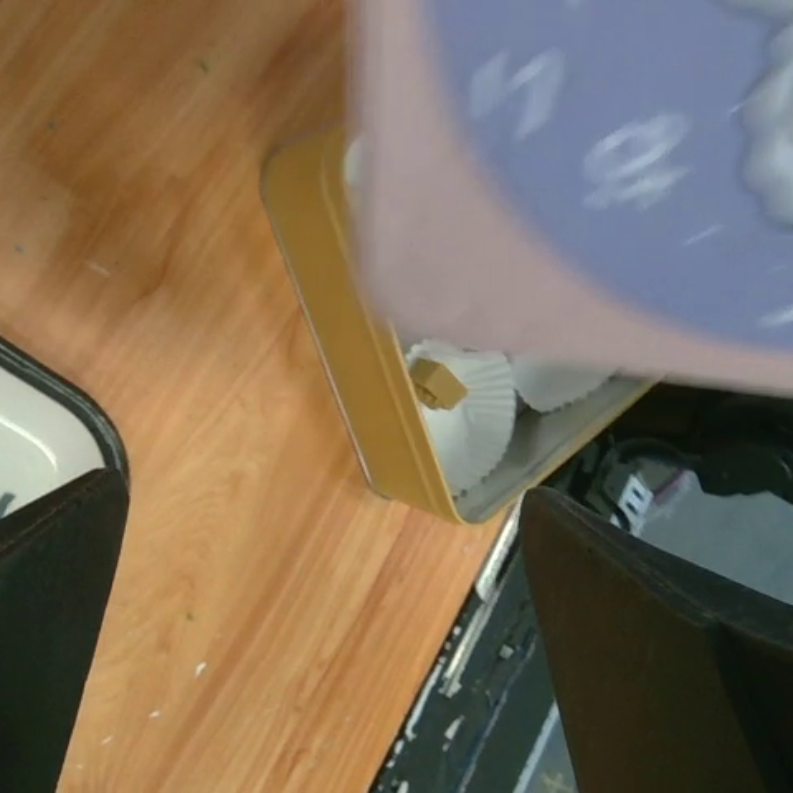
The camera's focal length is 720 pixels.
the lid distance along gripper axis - 38 millimetres
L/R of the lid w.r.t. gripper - right
